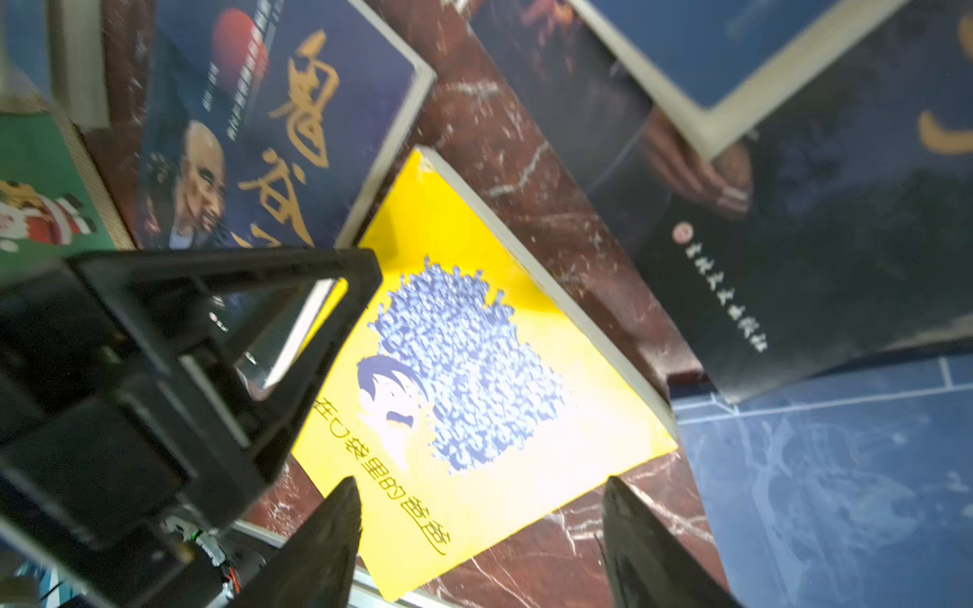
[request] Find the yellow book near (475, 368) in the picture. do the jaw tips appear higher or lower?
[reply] In the picture, the jaw tips appear lower than the yellow book near (475, 368).
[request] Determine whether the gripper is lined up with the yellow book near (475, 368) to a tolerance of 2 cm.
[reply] Yes.
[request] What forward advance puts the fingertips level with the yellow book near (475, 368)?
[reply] That'd be 6.2 cm.
